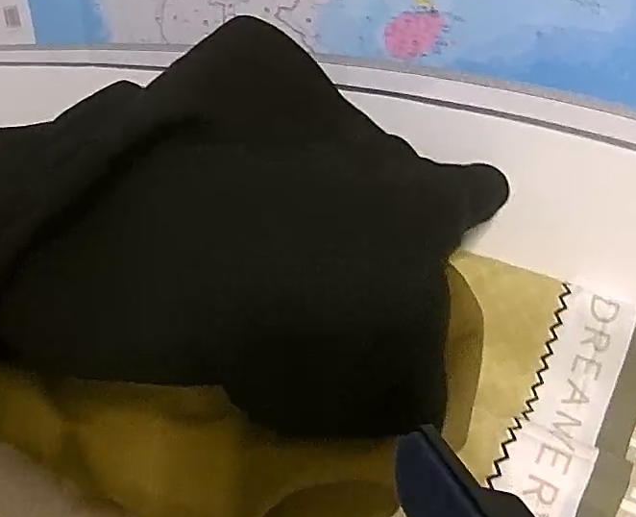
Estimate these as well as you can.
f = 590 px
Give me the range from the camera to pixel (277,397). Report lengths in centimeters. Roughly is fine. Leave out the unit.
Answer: 17
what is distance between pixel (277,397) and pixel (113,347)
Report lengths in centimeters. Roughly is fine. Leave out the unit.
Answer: 5
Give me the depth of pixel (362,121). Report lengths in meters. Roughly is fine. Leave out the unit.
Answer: 0.32
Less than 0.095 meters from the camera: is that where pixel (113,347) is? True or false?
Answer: false
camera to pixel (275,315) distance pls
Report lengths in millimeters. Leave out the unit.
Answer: 175
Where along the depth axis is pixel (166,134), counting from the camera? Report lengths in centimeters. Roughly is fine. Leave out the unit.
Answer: 24
